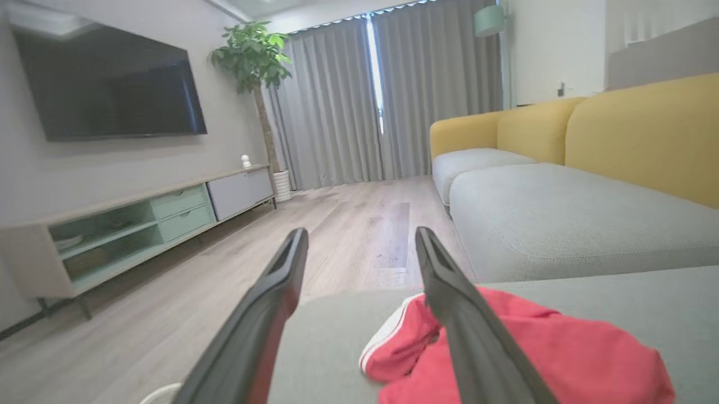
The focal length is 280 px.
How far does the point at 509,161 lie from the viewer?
1.645 m

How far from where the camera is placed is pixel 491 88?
3210 millimetres

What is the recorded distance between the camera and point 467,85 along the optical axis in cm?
324.6

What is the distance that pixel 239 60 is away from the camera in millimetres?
2730

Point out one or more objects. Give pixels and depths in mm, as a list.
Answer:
- garment [561, 348]: 224 mm

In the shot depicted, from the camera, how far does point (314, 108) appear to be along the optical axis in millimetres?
3630

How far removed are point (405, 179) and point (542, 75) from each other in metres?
1.733

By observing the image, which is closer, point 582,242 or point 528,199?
point 582,242

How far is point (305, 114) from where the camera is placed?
3.675 meters

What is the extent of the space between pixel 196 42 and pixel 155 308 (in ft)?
7.986

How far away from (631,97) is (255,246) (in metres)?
2.099

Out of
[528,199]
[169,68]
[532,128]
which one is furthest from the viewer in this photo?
[169,68]

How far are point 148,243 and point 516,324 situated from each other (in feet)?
6.728

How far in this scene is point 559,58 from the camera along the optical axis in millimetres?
1912

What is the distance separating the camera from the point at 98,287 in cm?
159.4

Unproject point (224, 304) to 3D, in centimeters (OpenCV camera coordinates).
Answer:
(-60.3, 40.3, 121.2)

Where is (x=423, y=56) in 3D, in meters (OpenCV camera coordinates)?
(0.755, -1.885, 3.242)

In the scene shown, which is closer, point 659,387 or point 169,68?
point 659,387
